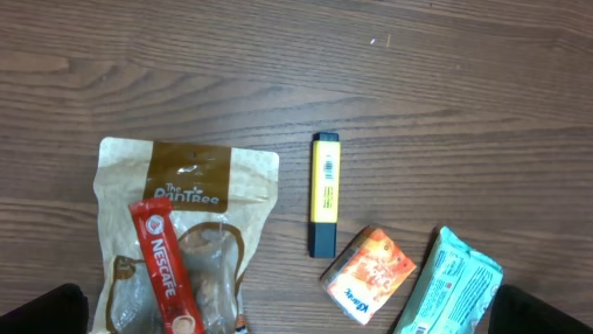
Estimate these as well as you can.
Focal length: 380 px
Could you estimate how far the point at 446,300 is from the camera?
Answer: 14.4 inches
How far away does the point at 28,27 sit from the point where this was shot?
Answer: 12.3 inches
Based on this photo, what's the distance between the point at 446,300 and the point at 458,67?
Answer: 9.2 inches
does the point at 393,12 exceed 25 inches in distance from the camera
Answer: no
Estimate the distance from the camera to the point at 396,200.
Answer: 15.0 inches
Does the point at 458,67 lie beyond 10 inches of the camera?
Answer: yes
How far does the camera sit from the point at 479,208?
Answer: 15.8 inches
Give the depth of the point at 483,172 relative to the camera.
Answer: 15.8 inches
